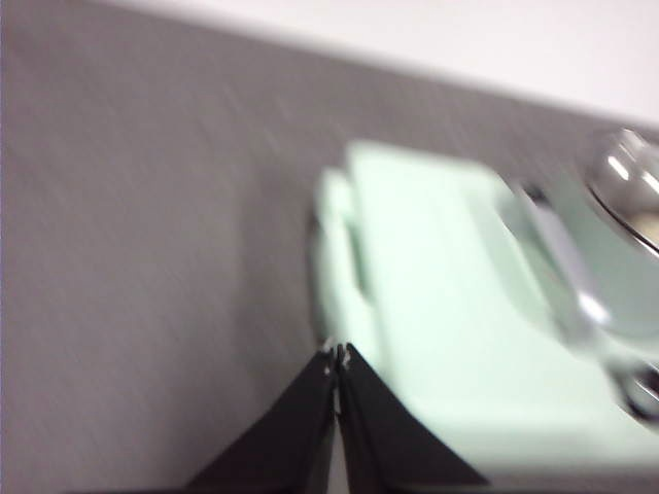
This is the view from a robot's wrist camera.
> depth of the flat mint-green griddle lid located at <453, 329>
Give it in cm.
About 31.0 centimeters.
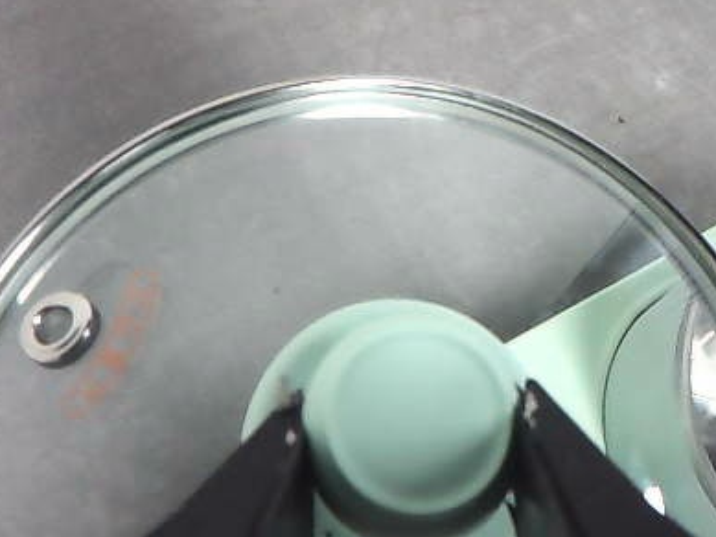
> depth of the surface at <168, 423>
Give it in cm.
About 18.0 centimeters.
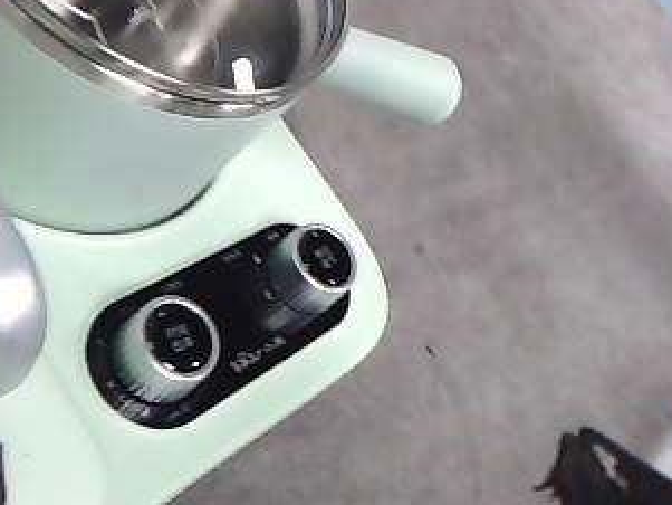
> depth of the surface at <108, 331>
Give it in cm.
About 35.2 centimeters.
